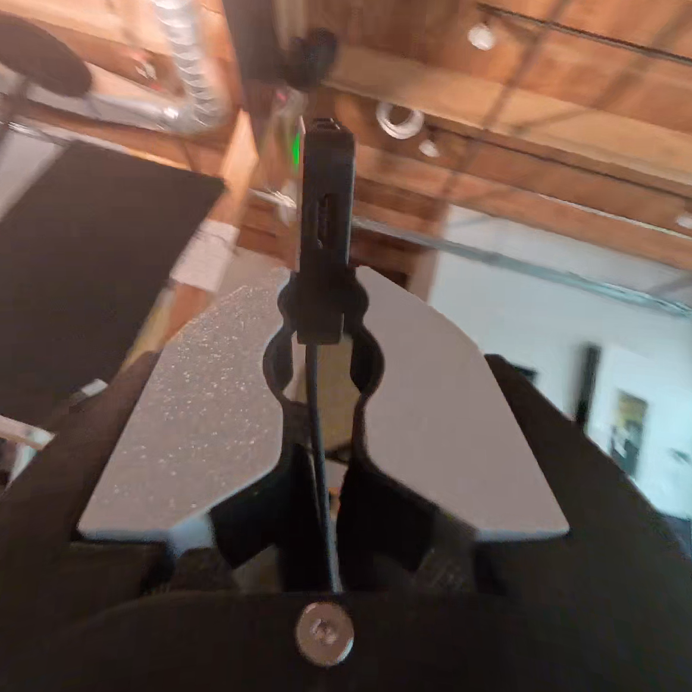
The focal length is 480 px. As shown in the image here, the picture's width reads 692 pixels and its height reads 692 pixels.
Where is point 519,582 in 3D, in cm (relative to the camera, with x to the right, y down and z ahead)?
(2.1, 2.8, 6.3)

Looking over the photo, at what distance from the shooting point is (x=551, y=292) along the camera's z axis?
506.0 cm

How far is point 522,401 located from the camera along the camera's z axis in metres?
0.087

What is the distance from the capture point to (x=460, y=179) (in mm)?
4472

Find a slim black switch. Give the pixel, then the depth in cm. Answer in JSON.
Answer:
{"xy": [325, 202], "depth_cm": 12.0}

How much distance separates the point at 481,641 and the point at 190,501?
0.040 metres

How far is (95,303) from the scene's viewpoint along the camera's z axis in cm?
62.5

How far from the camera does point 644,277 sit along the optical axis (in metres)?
5.093

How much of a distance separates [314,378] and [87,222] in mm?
682

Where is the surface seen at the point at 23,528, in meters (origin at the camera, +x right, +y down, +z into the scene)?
(-0.043, 0.024, 0.064)

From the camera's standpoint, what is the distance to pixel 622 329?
507.8cm

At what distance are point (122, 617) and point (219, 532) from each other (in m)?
0.017

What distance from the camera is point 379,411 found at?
83 millimetres

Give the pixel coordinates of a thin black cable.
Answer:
(322, 474)

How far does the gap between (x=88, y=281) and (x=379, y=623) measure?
694 mm

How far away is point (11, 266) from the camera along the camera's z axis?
0.635 m
